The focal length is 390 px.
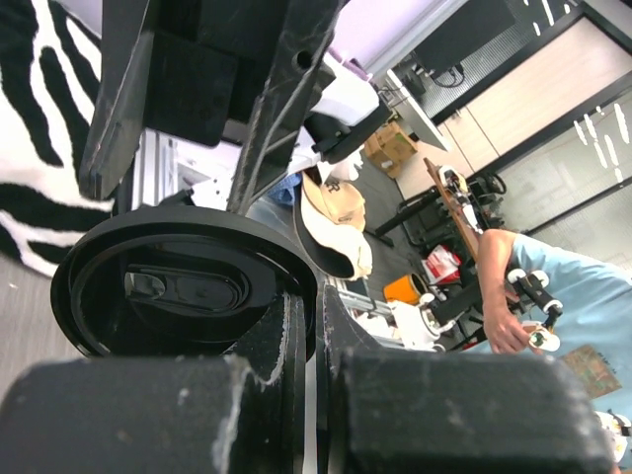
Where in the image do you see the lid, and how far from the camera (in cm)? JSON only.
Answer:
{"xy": [189, 286], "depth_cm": 14.4}

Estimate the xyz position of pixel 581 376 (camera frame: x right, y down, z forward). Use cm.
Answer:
(58.8, 30.7, 85.4)

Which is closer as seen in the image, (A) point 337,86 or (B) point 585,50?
(A) point 337,86

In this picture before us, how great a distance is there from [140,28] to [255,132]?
0.059 m

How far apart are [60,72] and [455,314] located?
102.4cm

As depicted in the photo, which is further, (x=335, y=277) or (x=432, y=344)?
(x=432, y=344)

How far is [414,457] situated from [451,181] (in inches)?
129.60

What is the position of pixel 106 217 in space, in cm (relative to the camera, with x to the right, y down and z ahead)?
(-30.0, -3.0, 54.7)

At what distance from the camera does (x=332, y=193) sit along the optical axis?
109.2cm

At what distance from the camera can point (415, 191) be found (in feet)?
14.816

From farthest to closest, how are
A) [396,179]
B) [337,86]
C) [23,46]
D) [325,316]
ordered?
[396,179] → [23,46] → [337,86] → [325,316]

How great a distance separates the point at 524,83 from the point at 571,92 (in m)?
0.447

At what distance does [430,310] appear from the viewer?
109.3 centimetres

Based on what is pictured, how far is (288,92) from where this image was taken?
6.54 inches

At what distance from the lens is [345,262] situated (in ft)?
3.301

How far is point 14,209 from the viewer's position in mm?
468

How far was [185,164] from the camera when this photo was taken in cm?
84.2

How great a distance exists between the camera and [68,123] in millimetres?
489
